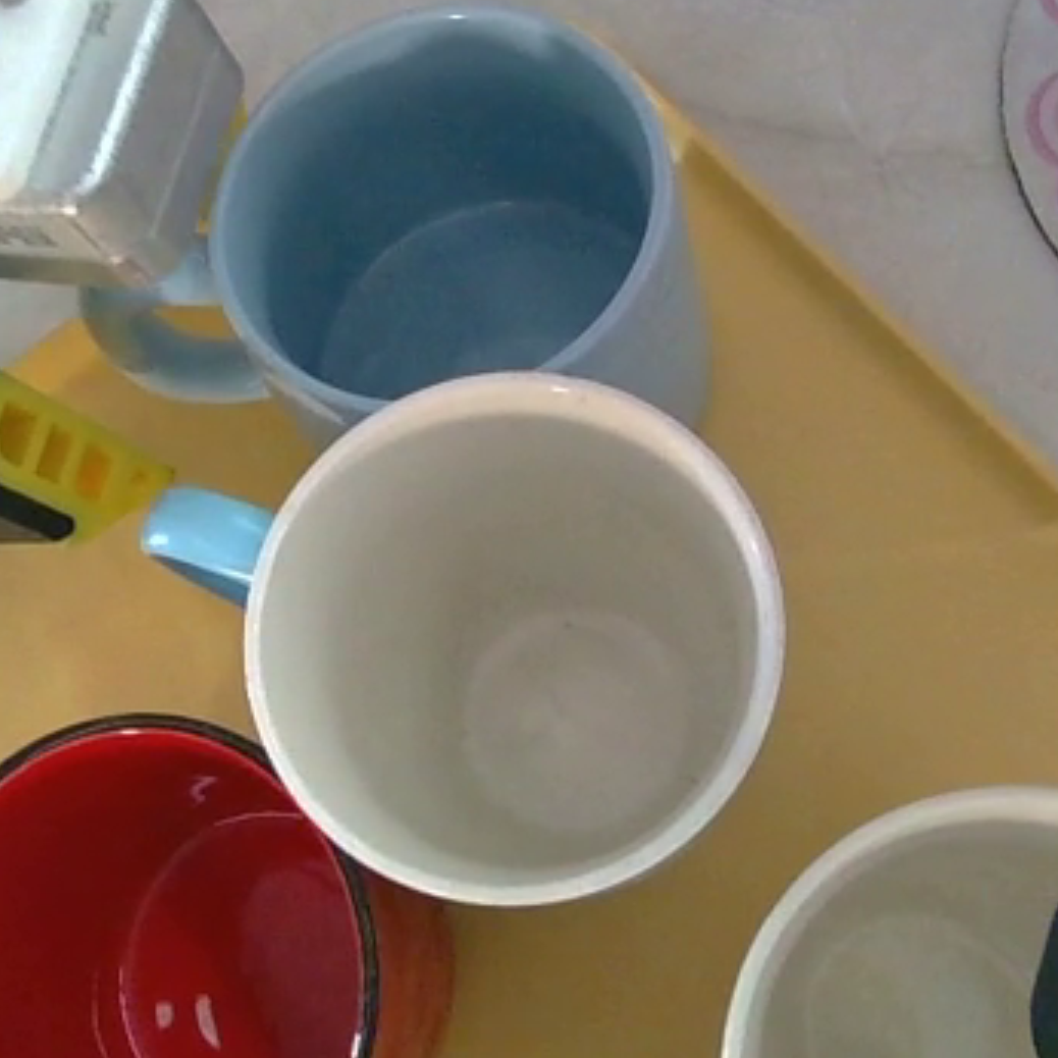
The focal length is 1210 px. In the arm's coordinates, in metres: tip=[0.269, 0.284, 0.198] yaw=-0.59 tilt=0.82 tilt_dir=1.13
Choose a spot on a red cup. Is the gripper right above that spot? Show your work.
Red cup: pixel (123, 989)
Where the gripper would land: (585, 960)
Gap right in the image: about -0.103 m
Gap up in the image: about -0.005 m
Image right, in the arm's axes = (cos(yaw), sin(yaw)) = (cos(-0.59), sin(-0.59)) = (0.831, -0.556)
Image up, in the arm's axes = (-sin(yaw), cos(yaw)) = (0.556, 0.831)
Move = gap right * image right + gap up * image up = -0.103 * (0.831, -0.556) + (-0.005) * (0.556, 0.831) = (-0.088, 0.053) m
Goal = tip + move = (0.269, 0.284) + (-0.088, 0.053) = (0.181, 0.337) m
Length of the move = sqrt((-0.088)^2 + 0.053^2) = 0.103 m
Lined up (within 0.02 m)? 0.103 >= 0.02, so no
